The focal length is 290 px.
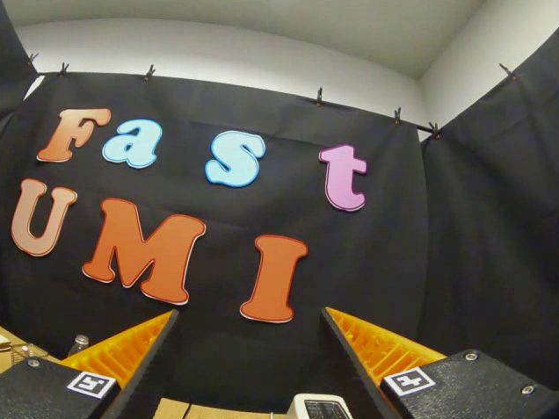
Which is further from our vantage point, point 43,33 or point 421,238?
point 43,33

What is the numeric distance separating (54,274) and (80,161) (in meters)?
0.42

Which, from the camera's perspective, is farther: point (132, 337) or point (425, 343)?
point (425, 343)

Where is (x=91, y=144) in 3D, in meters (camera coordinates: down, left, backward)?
(-0.238, 0.620, -0.760)

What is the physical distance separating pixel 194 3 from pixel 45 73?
3.805ft

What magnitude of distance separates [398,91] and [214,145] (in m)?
1.39

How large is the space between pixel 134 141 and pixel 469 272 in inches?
45.15

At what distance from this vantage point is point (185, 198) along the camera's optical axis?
74.4cm

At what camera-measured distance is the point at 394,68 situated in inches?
64.75

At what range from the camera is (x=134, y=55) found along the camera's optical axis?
1343 mm

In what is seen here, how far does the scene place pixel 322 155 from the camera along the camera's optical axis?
2.811 ft

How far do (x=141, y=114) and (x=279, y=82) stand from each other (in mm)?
890

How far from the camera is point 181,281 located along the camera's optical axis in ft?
2.27

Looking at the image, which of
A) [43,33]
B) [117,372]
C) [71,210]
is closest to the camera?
[117,372]

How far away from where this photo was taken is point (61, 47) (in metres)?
1.26

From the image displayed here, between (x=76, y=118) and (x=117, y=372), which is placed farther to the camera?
(x=76, y=118)

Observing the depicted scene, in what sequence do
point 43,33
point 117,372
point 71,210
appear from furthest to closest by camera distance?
point 43,33 → point 71,210 → point 117,372

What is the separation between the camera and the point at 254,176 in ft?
2.61

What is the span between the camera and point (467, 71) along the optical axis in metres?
1.16

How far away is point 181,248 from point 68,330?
0.49 metres

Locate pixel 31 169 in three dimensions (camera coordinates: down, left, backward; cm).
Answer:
(-14.1, 85.3, -68.1)

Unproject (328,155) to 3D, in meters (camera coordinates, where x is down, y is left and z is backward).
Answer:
(-0.188, -0.156, -0.860)

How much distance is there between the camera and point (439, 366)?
7.4 cm
